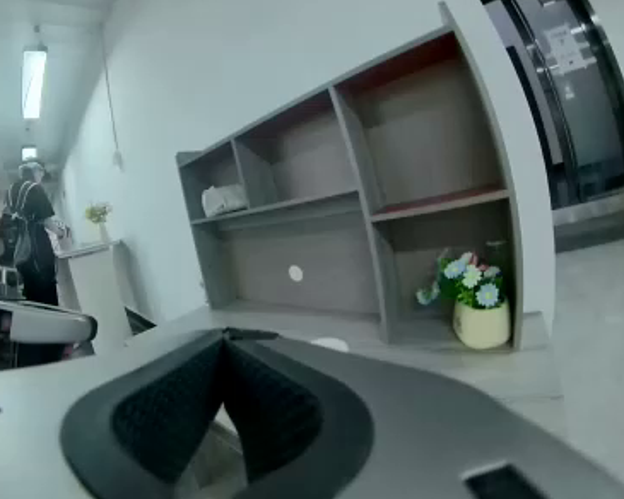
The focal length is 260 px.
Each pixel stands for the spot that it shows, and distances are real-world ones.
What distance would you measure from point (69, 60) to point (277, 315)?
3.028 meters

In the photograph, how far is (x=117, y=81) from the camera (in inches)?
47.56

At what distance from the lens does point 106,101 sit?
134.8cm

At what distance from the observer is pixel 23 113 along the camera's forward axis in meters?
1.277

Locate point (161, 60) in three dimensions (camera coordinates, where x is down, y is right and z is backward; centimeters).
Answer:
(-94.5, -69.6, -90.9)

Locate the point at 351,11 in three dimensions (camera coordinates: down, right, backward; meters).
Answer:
(-0.574, 0.146, -0.502)

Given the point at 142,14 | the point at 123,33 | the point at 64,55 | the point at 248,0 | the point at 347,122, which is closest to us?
the point at 347,122

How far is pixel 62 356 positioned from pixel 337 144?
0.676 meters

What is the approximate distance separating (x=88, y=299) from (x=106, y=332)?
27.0 cm

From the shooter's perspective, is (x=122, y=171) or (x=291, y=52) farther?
(x=122, y=171)

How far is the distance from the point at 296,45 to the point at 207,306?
0.968 meters

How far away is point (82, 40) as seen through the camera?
1207mm

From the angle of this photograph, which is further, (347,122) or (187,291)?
(187,291)

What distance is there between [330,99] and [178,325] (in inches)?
33.30

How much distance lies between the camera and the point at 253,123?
1.941 ft

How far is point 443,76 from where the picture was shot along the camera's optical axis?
0.478 metres

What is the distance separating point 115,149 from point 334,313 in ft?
6.058

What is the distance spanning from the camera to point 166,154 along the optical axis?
1077mm

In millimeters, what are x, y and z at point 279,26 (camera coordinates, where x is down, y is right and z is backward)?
(-658, -50, -601)

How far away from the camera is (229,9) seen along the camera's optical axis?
650 millimetres

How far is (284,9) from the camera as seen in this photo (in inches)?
22.45

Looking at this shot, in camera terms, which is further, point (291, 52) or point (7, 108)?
point (7, 108)

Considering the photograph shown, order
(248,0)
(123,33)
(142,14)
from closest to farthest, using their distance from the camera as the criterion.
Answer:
(248,0)
(142,14)
(123,33)
